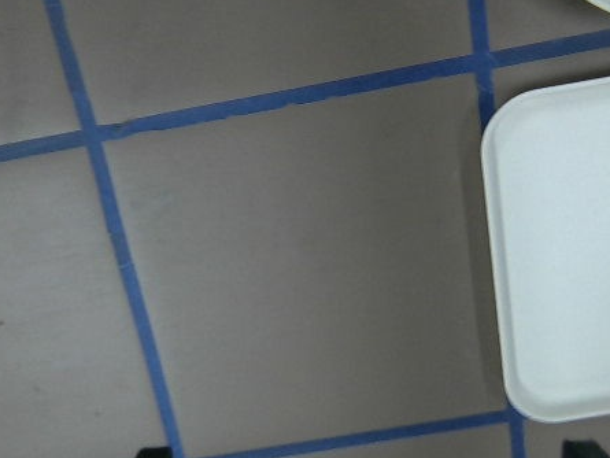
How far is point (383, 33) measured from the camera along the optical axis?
368mm

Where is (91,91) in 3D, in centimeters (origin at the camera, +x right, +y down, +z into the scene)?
(-12.8, -8.3, 38.3)

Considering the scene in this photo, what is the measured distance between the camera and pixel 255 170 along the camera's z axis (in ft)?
1.293

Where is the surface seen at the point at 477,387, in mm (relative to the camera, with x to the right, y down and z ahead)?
(119, 109, 434)

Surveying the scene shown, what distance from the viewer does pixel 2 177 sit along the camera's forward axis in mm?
400

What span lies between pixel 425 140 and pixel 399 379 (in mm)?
165

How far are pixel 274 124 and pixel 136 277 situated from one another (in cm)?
13.6

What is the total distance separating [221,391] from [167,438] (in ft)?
0.178

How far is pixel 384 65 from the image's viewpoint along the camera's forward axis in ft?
1.225

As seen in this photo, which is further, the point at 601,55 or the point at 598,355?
the point at 598,355

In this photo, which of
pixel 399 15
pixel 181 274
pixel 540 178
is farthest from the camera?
pixel 181 274

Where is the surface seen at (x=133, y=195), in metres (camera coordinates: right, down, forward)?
(-0.108, -0.021, 0.401)

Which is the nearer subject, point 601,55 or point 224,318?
point 601,55

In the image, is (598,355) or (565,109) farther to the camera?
(598,355)

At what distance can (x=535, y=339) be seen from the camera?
16.53 inches

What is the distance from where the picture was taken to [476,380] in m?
0.433

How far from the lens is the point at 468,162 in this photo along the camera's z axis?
38.9 cm

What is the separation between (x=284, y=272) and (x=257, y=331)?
0.046 m

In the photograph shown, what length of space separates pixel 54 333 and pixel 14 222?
0.079 m

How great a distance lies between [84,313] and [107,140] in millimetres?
118

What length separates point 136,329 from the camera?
42.8 centimetres

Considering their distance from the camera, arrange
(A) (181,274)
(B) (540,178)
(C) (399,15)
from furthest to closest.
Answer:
(A) (181,274) → (B) (540,178) → (C) (399,15)

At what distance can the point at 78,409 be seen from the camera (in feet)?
1.467
